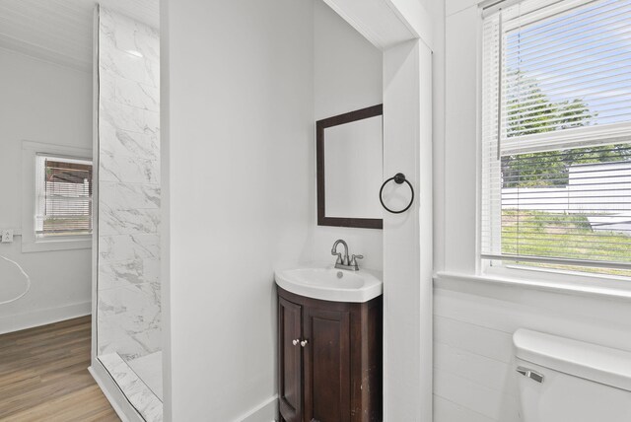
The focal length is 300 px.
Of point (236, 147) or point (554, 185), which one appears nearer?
point (554, 185)

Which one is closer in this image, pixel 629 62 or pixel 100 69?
pixel 629 62

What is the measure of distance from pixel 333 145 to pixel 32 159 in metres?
3.31

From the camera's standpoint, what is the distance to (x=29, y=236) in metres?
3.17

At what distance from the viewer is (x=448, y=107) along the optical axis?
142 centimetres

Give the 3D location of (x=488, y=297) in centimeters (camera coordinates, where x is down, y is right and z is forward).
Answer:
(37, 75, 131)

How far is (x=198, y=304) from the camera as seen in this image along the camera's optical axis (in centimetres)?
147

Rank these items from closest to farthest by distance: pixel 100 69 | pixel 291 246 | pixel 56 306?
pixel 291 246
pixel 100 69
pixel 56 306

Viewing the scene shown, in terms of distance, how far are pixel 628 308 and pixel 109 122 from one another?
3.28 metres

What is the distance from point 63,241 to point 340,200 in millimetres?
3327

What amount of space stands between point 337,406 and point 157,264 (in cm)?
208

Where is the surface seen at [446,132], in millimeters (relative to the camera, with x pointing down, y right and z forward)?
(-371, 618, 1429)

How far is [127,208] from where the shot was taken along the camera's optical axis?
261cm

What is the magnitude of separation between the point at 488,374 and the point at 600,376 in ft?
1.44

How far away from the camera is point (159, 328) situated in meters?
2.74

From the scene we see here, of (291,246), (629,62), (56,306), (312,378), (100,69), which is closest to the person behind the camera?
(629,62)

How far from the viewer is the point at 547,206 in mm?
1238

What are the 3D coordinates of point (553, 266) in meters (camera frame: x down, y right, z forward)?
(0.23, 0.98, 1.25)

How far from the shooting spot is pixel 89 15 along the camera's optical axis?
2.53m

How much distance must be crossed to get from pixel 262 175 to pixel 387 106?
80 cm

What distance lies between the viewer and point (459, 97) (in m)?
1.39

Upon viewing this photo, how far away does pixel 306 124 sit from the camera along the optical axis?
82.4 inches

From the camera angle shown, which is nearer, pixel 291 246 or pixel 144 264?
pixel 291 246
